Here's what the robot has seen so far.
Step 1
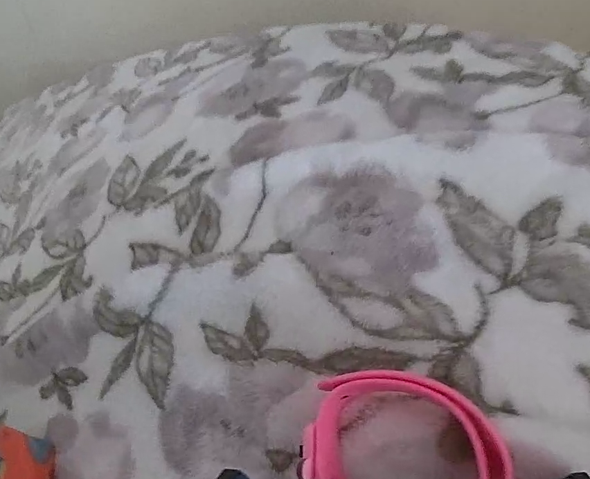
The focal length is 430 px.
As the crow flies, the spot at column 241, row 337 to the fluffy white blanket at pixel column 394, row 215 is 77 millimetres.
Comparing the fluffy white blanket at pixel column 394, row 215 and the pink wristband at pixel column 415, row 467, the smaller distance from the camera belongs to the pink wristband.
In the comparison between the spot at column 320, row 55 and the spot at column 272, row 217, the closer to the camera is the spot at column 272, row 217.
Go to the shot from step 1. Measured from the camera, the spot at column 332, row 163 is 197 millimetres away.
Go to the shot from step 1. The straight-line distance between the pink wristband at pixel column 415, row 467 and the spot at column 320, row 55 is 261 millimetres.
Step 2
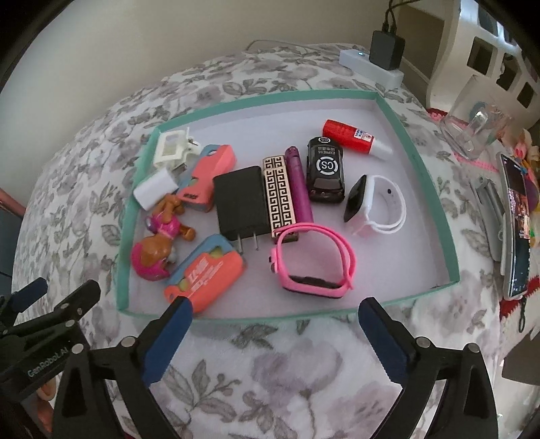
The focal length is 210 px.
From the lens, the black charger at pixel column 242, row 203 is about 156 millimetres away.
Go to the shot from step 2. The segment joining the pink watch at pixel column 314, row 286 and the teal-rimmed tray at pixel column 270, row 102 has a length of 213 millimetres.
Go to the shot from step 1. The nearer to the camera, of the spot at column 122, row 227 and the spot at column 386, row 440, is the spot at column 386, row 440.
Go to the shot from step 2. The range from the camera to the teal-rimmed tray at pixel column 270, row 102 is 213 millimetres.
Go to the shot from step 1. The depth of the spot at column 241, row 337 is 157 millimetres.
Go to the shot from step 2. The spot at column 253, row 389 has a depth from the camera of 136 millimetres.
